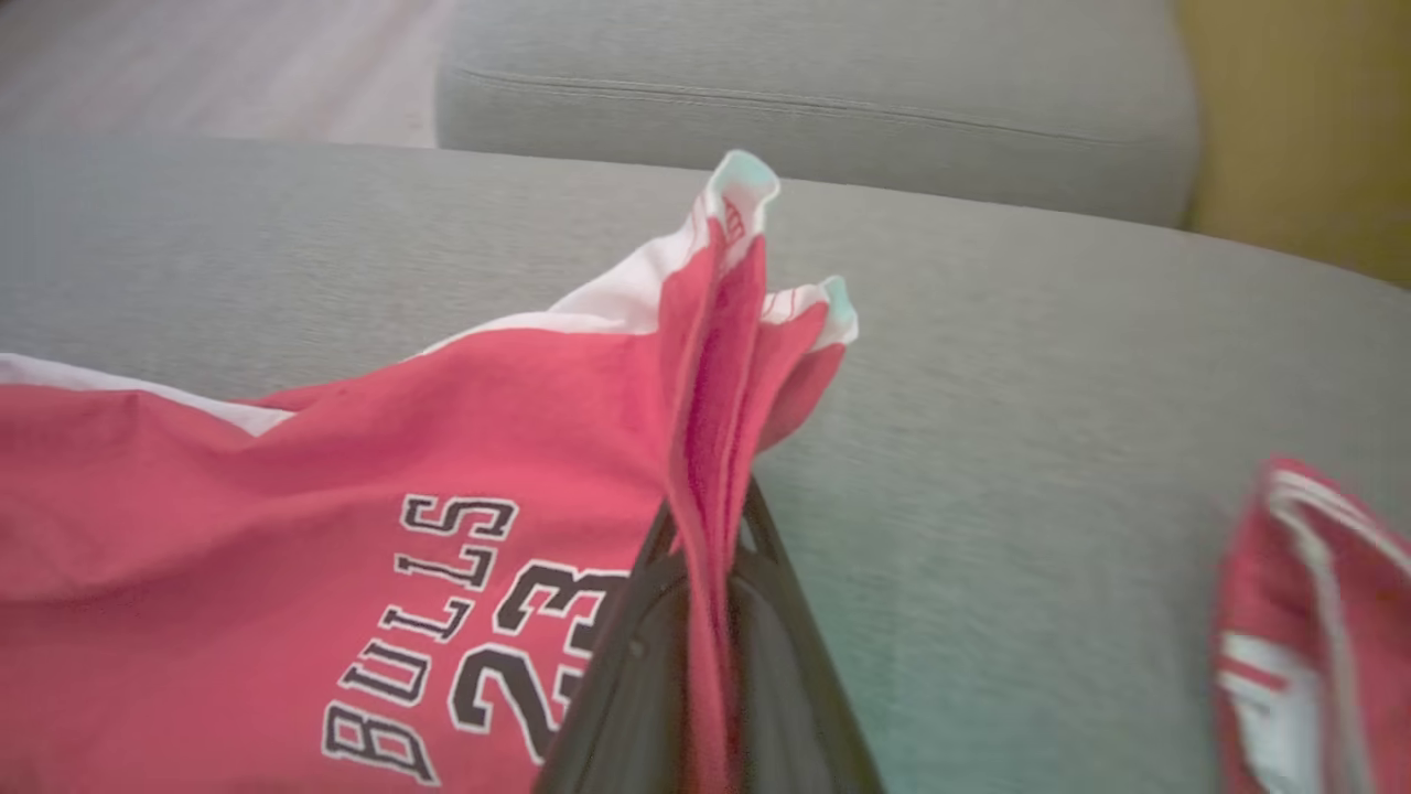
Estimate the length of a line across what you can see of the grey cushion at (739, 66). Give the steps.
Real span ≈ 50.4 cm
Edge pixels: (450, 35), (1195, 115)
Span in the image = √((1195 - 450)² + (115 - 35)²) = 749 px
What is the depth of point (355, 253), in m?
0.23
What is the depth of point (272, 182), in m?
0.27
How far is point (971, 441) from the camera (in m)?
0.17
